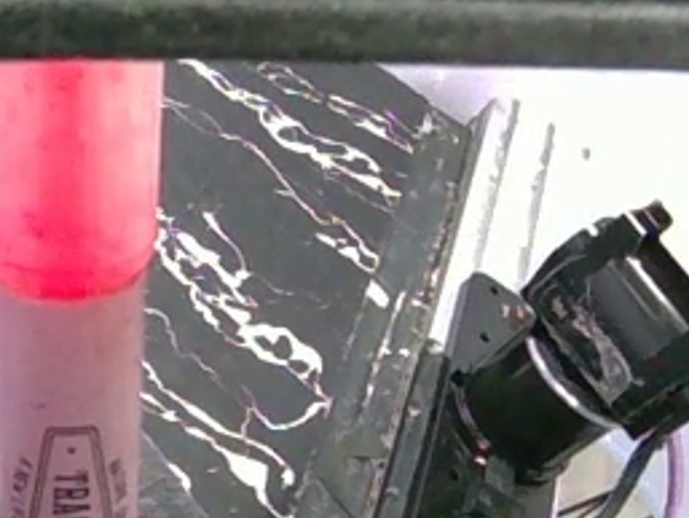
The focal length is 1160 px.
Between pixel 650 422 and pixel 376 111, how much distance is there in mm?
276

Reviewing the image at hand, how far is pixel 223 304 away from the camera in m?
0.55

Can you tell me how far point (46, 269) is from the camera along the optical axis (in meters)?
0.07

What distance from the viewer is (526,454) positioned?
0.58 m

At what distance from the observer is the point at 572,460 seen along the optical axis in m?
0.60

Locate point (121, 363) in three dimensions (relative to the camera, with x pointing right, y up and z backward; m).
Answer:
(-0.015, -0.007, -0.079)

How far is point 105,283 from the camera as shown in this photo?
0.07 metres

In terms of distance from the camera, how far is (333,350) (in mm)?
577

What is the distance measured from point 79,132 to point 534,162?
744 millimetres

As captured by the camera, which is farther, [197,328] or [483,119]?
[483,119]

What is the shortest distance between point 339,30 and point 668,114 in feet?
2.54

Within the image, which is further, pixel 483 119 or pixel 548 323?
pixel 483 119

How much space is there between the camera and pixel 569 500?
1.966ft

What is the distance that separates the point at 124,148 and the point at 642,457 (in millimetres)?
529

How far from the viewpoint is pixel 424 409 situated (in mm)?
583

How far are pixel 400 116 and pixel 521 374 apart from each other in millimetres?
238

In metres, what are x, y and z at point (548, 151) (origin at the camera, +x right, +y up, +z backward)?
(0.128, 0.070, -0.814)

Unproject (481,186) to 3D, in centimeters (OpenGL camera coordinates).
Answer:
(7.8, 4.3, -74.5)

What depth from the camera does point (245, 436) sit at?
508 mm
